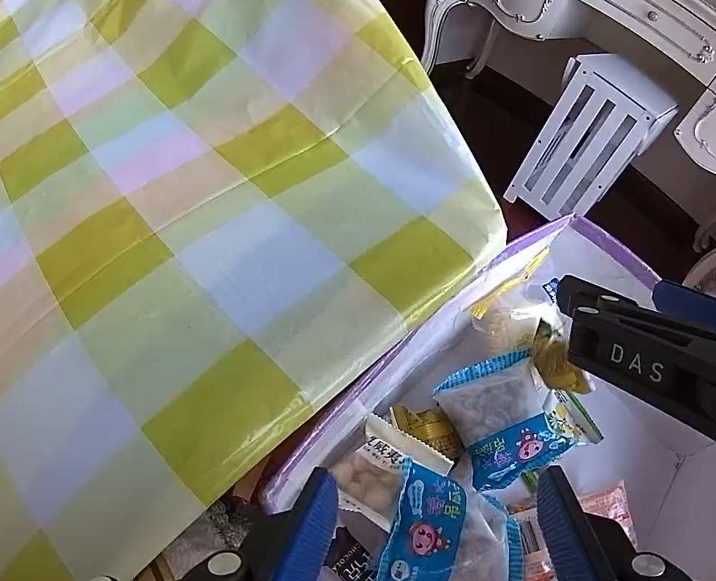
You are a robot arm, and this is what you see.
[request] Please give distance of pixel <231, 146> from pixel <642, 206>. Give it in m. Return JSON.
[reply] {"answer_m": 1.680}
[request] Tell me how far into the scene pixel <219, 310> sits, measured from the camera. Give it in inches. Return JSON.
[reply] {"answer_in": 7.2}
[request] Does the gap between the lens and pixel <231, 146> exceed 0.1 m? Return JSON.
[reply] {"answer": true}
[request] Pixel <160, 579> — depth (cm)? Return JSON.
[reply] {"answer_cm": 12.6}
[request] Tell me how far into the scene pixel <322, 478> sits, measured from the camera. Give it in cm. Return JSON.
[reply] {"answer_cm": 10.8}
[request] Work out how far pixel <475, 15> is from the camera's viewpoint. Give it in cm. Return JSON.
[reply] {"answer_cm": 142.3}
